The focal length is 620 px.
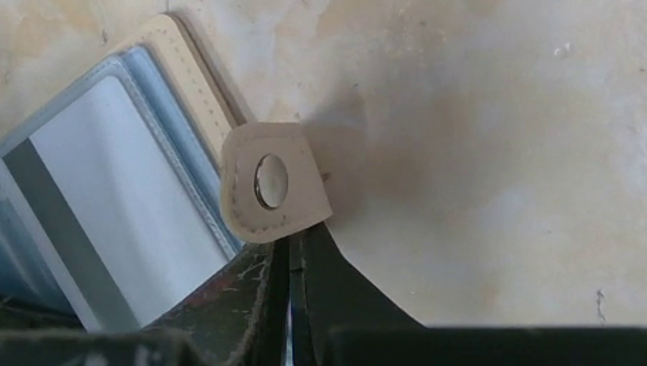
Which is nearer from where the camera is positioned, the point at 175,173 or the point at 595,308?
the point at 595,308

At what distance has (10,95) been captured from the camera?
17.2 cm

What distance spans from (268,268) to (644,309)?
0.085 m

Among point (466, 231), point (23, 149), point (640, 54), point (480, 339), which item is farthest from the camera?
point (23, 149)

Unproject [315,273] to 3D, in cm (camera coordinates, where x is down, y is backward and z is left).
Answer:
(1.4, -10.0, 0.1)

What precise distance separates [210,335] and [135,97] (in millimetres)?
96

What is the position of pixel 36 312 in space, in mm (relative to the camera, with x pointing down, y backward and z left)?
(37, -174, 81)

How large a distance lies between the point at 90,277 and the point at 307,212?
7.4 cm

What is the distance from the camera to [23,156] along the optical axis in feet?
0.560

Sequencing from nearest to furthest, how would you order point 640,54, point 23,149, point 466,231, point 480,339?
point 480,339
point 640,54
point 466,231
point 23,149

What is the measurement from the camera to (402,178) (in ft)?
0.468

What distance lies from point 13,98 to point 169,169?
55 millimetres

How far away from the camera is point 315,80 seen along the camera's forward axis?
0.142 meters

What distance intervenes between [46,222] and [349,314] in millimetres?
121

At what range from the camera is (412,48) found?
5.23 inches

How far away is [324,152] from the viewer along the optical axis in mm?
147

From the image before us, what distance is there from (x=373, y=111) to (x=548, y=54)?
0.128 ft

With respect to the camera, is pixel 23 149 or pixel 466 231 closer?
pixel 466 231

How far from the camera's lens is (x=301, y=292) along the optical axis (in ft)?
0.305

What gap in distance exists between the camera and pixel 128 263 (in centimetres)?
16.8

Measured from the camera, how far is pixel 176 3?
0.147m

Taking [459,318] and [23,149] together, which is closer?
[459,318]

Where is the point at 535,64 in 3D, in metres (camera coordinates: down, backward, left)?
(-0.025, -0.126, -0.044)
